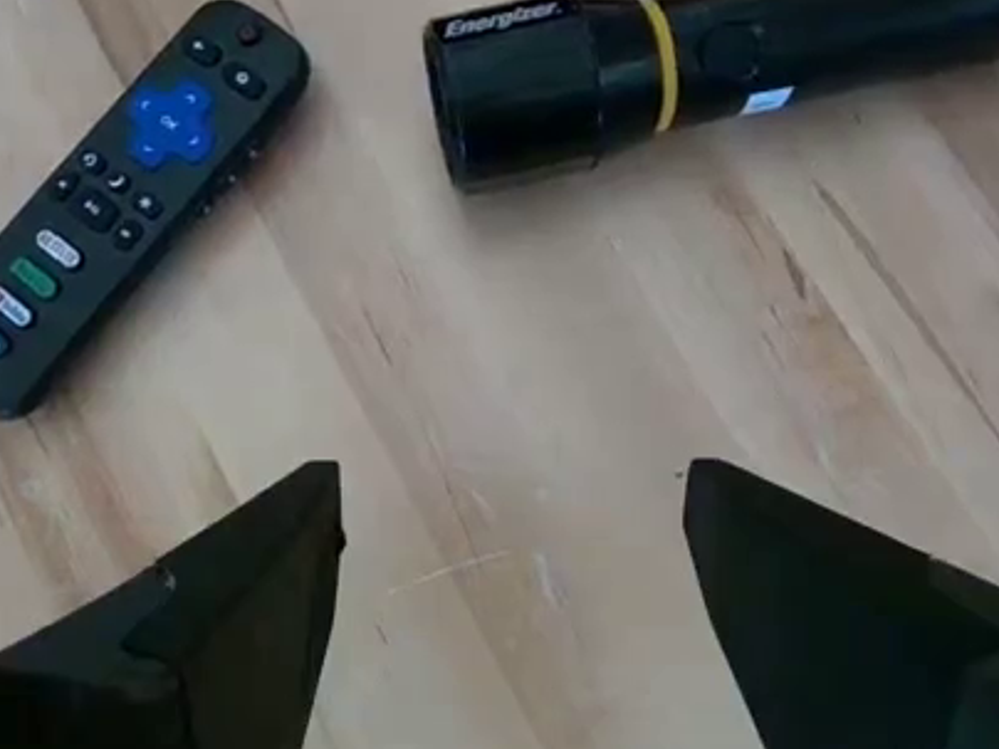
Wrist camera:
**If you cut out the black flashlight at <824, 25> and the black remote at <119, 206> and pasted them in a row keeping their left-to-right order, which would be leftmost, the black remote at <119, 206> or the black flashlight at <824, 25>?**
the black remote

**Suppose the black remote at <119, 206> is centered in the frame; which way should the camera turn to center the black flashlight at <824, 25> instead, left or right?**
right

